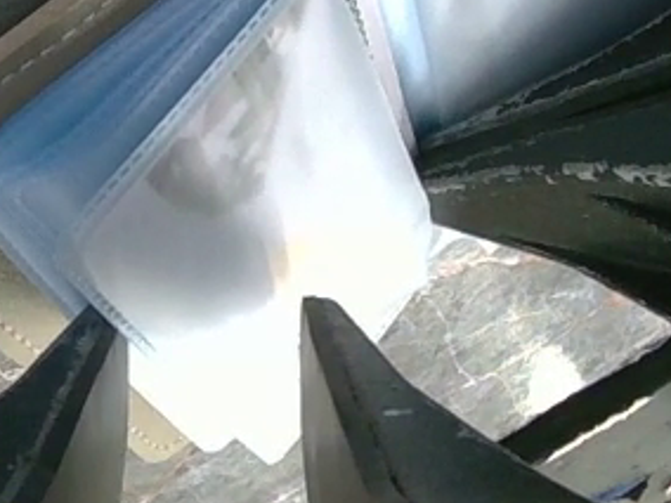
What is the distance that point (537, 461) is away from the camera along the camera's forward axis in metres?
0.336

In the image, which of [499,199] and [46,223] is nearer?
[46,223]

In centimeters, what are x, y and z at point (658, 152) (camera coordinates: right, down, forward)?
(4.1, -1.3, 13.4)

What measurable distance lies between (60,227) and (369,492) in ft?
0.199

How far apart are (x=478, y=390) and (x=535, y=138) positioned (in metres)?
0.129

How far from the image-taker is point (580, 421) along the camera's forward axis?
1.105 feet

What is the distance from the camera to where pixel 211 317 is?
14.7 centimetres

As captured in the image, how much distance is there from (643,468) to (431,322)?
19.7 centimetres

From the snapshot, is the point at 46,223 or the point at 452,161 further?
the point at 452,161

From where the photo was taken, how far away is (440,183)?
0.166 metres

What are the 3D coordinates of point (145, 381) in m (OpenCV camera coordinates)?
(-0.028, 0.019, 0.151)

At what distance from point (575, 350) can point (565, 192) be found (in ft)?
0.484

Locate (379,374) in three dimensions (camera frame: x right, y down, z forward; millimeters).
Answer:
(4, 13, 112)

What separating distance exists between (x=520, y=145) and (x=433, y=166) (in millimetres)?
18

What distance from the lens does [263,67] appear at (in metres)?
0.127

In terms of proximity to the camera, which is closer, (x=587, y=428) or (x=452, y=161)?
(x=452, y=161)

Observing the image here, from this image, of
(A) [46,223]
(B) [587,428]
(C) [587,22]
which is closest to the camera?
(A) [46,223]

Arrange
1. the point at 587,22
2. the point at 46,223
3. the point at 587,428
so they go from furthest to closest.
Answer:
1. the point at 587,428
2. the point at 587,22
3. the point at 46,223

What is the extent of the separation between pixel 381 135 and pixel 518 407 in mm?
162

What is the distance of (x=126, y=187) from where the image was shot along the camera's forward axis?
12.2cm

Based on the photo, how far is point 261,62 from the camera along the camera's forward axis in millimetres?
126

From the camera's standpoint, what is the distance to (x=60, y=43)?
12.3 centimetres

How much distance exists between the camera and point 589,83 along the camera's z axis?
0.148m
